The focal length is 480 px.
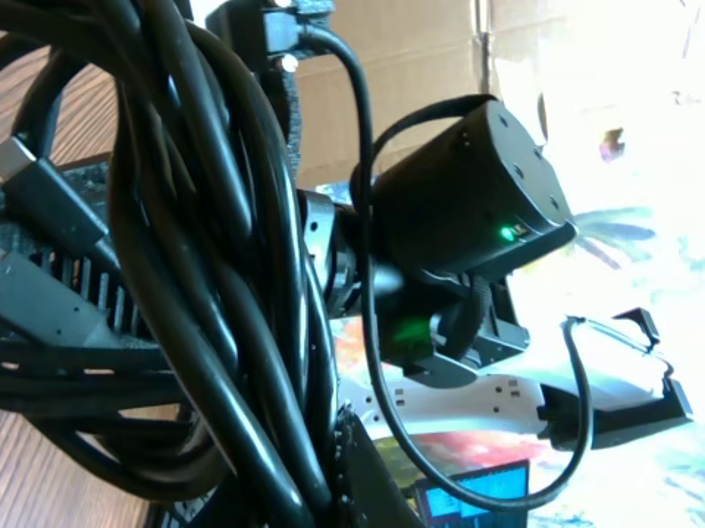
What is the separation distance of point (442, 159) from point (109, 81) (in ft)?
1.39

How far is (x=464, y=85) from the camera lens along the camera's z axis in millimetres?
807

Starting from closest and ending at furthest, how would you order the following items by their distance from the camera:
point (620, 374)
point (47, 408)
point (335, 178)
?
1. point (47, 408)
2. point (620, 374)
3. point (335, 178)

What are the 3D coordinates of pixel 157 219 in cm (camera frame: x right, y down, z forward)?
(-3.0, -0.7, 7.2)

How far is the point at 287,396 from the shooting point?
7.3cm

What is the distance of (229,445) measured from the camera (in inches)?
2.54

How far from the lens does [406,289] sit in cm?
21.7

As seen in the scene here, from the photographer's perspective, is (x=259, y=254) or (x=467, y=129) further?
(x=467, y=129)

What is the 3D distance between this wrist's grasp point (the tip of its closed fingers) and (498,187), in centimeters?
11.7

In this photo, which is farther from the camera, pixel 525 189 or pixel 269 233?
pixel 525 189

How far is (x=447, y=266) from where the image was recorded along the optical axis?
0.20m

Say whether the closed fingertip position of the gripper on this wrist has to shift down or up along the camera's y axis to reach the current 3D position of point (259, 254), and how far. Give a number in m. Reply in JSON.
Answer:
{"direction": "up", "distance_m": 0.035}

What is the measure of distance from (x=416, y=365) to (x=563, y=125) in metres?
0.76

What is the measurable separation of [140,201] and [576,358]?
1.034 ft

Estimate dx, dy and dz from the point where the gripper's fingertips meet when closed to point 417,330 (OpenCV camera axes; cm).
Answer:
(3.8, -0.3, 13.2)

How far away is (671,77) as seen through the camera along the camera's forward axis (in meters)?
0.81

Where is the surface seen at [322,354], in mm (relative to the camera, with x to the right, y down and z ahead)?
(-5, 15, 82)

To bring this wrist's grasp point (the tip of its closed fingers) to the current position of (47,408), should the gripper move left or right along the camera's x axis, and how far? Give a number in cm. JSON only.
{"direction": "left", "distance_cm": 6.6}

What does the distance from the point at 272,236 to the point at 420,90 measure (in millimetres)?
800

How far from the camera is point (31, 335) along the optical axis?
11.7 centimetres

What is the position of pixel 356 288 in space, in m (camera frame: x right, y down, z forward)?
(0.001, 0.010, 0.201)

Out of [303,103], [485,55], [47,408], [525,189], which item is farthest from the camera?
[303,103]

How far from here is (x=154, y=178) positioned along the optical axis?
0.07 meters

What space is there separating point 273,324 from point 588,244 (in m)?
1.05

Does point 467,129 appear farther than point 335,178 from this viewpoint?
No

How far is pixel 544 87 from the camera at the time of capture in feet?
2.65

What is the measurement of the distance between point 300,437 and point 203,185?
4.2 cm
